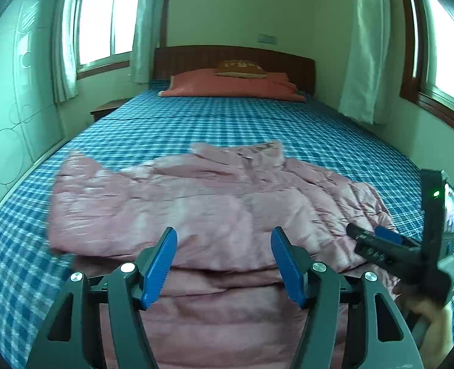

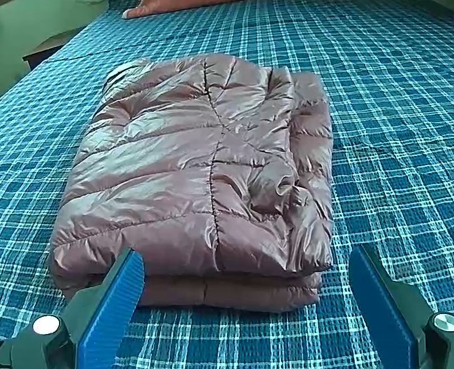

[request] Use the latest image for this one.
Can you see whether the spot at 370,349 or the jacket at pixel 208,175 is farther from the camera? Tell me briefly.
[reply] The jacket at pixel 208,175 is more distant.
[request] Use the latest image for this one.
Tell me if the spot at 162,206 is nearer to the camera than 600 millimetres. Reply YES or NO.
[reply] YES
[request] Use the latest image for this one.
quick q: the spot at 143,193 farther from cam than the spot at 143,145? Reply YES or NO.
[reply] NO
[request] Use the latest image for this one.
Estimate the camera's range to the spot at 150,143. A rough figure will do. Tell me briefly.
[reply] About 349 millimetres from the camera.
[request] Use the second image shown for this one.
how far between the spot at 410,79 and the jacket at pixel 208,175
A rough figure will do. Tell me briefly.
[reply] Roughly 467 millimetres.
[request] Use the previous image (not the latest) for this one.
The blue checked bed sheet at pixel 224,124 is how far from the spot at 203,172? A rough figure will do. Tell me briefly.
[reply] Approximately 335 millimetres.
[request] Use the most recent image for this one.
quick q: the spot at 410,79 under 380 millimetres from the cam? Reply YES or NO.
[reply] NO
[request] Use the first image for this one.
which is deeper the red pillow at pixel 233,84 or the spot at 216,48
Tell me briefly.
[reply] The spot at 216,48, it's more distant.
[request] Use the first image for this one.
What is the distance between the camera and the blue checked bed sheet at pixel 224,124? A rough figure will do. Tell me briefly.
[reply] Roughly 596 millimetres from the viewpoint.
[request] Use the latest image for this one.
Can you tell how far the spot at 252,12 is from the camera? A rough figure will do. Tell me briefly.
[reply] About 1084 millimetres.
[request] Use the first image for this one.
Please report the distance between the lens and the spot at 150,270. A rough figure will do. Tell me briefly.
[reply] 74 millimetres, roughly.
